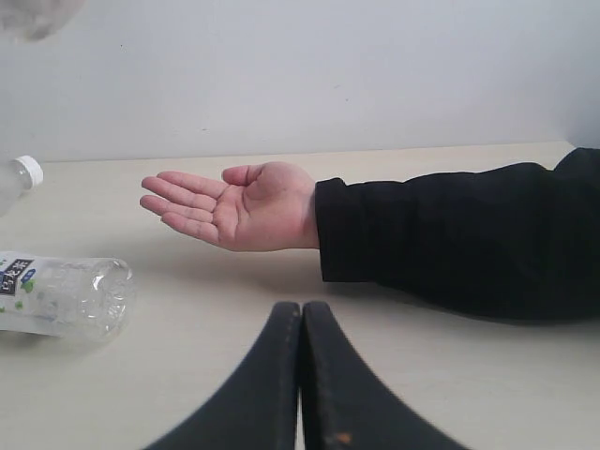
> In this image, how far are the gripper's fingertips from the black sleeve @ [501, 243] in cm?
25
> In this image, how far are the gripper's fingertips from the bottle @ [82, 299] in cm?
28
